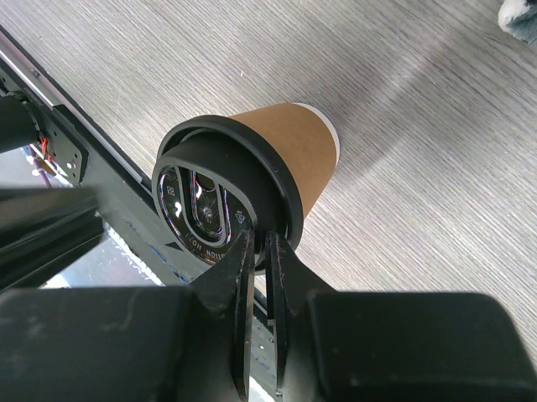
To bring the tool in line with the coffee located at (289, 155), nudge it right.
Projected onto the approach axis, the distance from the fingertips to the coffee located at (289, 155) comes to 3cm.
